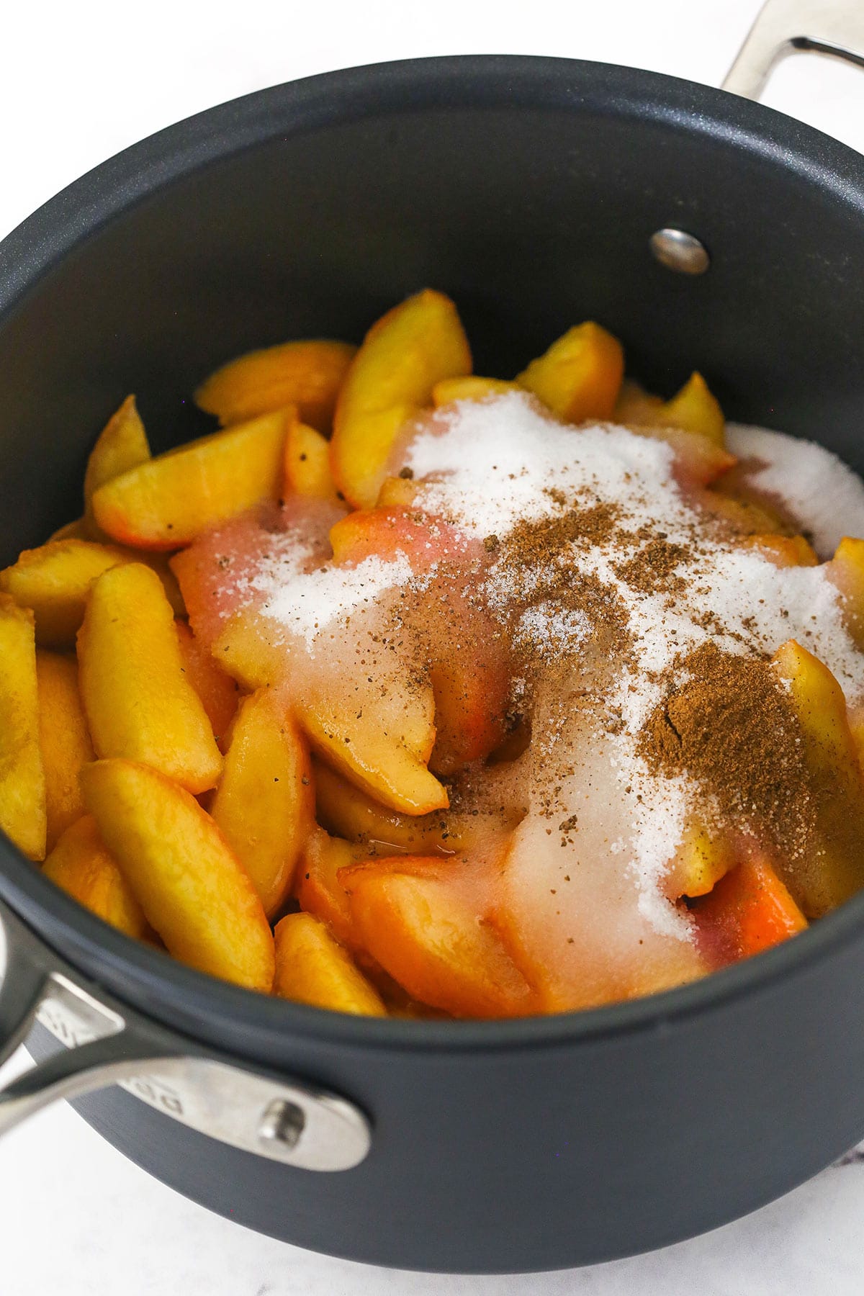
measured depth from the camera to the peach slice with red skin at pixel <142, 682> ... 52 cm.
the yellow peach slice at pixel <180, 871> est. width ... 2 cm.
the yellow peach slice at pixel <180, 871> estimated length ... 6 cm.
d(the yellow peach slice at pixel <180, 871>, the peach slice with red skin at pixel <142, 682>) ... 6 cm.
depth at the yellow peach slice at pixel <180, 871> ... 48 cm.
